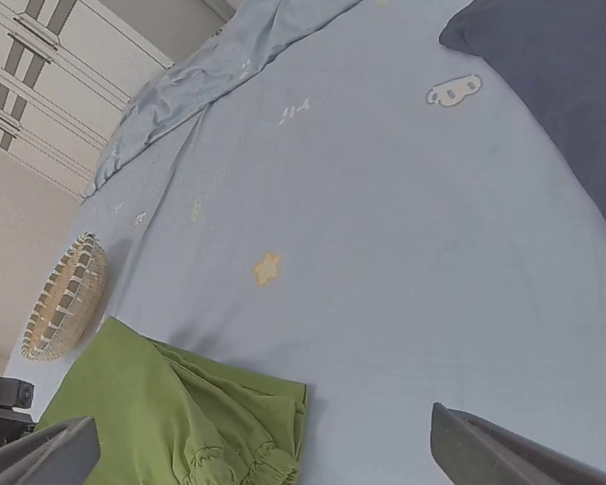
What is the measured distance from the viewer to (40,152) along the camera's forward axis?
1.905 m

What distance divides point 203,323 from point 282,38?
52.6cm

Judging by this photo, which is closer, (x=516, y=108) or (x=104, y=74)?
(x=516, y=108)

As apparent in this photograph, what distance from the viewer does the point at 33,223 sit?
2313mm

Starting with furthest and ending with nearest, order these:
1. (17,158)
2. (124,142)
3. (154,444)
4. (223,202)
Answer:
1. (17,158)
2. (124,142)
3. (223,202)
4. (154,444)

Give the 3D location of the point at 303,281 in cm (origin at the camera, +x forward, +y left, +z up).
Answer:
(30.9, 0.0, -3.3)

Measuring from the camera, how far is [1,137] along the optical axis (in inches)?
70.99

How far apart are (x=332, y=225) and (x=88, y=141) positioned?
1.990m

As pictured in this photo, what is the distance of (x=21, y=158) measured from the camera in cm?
198.8

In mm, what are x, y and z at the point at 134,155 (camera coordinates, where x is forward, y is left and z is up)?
(986, 497, 262)

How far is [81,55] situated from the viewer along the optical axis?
1.268 m

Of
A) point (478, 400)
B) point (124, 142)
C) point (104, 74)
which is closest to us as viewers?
point (478, 400)

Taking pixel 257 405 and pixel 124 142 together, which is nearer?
pixel 257 405

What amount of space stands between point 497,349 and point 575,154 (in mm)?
133

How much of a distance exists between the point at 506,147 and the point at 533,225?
0.069m

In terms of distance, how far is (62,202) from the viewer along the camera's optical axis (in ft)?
7.788

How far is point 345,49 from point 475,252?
0.379 m

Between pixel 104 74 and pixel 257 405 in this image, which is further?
pixel 104 74

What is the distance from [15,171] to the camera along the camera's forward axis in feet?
6.841

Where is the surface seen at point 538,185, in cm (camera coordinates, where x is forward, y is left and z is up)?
(21.5, -15.4, 3.6)

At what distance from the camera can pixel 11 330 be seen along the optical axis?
8.342 ft

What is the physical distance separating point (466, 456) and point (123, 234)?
2.487 feet

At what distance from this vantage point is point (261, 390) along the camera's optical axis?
25.6cm
